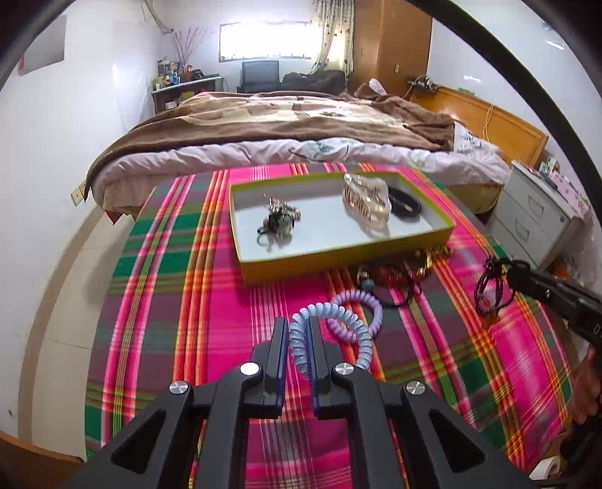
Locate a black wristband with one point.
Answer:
(405,201)

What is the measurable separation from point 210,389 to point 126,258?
0.844 ft

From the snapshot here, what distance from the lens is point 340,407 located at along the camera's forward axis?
0.07 metres

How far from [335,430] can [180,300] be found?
0.18 m

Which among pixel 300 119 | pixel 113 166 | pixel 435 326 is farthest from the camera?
pixel 300 119

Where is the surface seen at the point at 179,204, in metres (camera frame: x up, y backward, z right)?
(0.091, -0.318, -0.184)

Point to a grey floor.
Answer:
(70, 301)

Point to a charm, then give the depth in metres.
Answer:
(278, 222), 0.255 metres

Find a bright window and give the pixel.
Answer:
(267,41)

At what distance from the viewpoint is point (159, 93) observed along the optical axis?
5.363 feet

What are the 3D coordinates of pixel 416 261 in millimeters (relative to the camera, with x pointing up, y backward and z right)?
(2, -256, 143)

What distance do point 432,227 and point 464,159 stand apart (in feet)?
2.71

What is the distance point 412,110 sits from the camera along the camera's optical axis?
1.22m

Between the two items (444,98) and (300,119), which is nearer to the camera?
(300,119)

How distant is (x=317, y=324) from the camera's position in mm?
113

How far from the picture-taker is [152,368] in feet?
0.51

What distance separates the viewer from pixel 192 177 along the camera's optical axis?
379 mm

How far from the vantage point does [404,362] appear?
0.17 meters

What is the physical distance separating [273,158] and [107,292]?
56.3 centimetres

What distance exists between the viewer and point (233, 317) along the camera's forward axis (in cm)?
19.8

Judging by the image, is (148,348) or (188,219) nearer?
(148,348)
